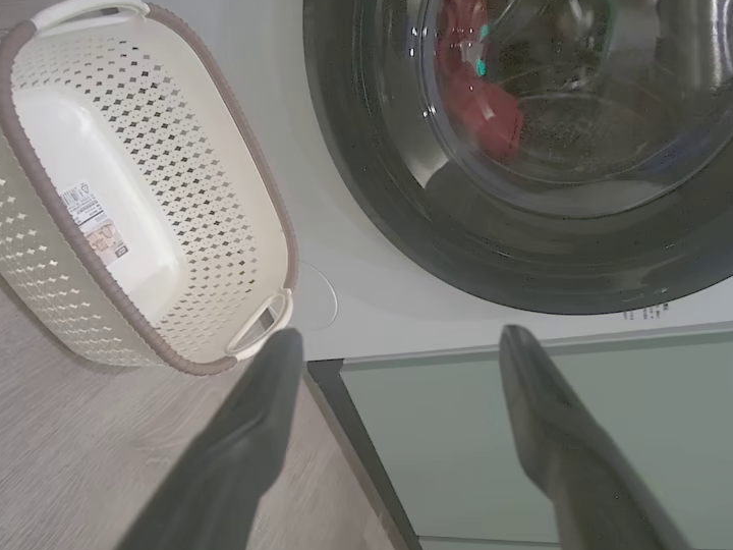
Of pixel x=282, y=54 and pixel x=516, y=534, the more distant from the viewpoint is pixel x=516, y=534.
